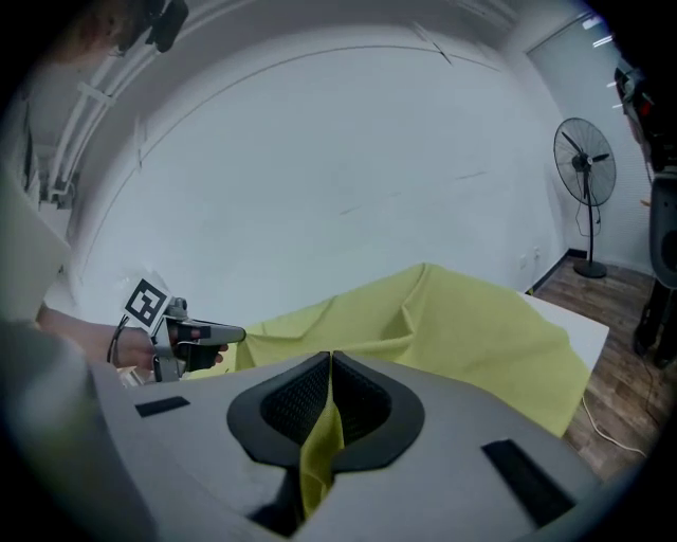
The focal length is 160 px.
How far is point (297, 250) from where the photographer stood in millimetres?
755

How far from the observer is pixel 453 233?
74.9 centimetres

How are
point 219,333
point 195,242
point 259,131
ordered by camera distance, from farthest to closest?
1. point 195,242
2. point 259,131
3. point 219,333

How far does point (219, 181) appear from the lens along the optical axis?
0.66m

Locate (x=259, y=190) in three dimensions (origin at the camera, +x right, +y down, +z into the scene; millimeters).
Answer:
(-376, -395, 684)

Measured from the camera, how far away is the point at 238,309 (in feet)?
2.66

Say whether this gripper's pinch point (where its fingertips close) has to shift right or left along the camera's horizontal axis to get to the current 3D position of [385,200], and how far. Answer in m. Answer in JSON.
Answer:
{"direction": "right", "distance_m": 0.239}

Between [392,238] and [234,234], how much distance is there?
2.619ft

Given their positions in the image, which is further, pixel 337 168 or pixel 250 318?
pixel 250 318

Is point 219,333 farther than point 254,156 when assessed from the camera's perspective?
No

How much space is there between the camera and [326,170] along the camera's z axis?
2.227 ft

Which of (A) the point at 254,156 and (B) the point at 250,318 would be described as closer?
(A) the point at 254,156

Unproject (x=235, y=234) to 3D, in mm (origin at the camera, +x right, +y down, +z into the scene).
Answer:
(-518, -188, 725)

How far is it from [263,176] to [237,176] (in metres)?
0.15

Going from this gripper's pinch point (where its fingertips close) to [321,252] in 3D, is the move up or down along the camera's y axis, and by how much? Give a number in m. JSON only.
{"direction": "up", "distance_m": 0.144}

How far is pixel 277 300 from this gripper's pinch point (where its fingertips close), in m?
0.77

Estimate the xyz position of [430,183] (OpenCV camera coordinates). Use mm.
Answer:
(477, -451, 695)

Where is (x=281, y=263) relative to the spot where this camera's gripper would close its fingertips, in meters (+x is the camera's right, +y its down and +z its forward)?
(-0.266, -0.094, 0.659)

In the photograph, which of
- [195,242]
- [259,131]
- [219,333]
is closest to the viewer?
[219,333]

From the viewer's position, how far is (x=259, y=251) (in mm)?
750

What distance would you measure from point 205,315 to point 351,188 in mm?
1118

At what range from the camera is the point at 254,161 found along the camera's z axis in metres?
0.65

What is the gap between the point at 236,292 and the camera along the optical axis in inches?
30.99

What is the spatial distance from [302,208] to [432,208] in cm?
65.4

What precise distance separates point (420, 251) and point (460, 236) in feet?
0.90

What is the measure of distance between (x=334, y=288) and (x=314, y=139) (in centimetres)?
74.6

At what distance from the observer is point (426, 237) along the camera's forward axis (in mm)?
752
